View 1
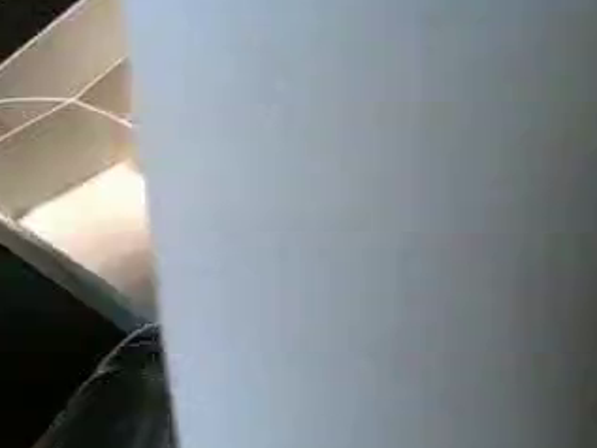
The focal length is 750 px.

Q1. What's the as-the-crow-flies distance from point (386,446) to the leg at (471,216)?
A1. 1.9 cm

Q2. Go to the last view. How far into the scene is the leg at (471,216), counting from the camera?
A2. 4.5 cm

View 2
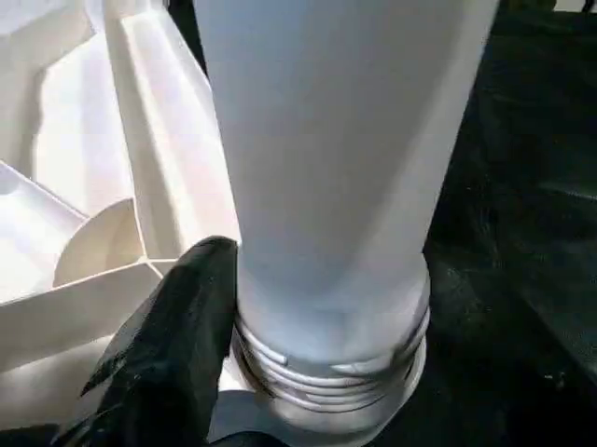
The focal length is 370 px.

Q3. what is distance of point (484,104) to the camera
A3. 24.4 cm

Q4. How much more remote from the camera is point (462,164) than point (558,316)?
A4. 6.3 cm

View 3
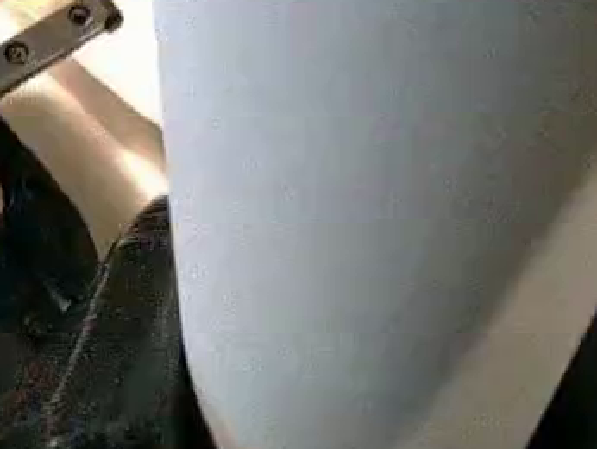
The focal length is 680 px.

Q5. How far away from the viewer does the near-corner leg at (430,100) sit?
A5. 4.4 cm

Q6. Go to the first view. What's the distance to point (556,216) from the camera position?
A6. 4.4 cm

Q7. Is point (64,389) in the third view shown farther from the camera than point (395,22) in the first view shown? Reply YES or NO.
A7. YES

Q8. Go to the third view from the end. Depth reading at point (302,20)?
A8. 4.3 cm

